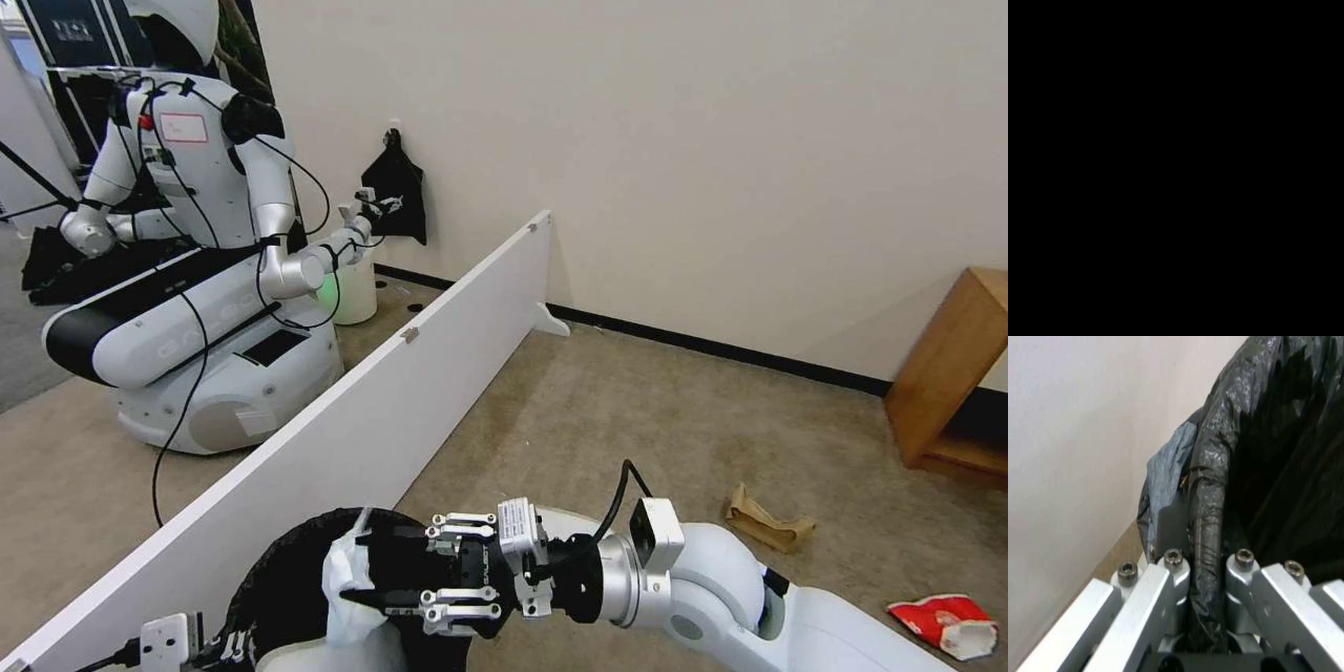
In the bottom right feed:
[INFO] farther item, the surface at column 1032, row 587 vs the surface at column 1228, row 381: the surface at column 1032, row 587
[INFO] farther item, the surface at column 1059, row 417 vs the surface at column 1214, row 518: the surface at column 1059, row 417
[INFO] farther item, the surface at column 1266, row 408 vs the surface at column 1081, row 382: the surface at column 1081, row 382
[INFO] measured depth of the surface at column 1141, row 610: 7.2 centimeters
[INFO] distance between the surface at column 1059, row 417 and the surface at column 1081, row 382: 4.9 centimeters
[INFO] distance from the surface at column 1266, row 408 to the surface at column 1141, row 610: 12.1 centimeters
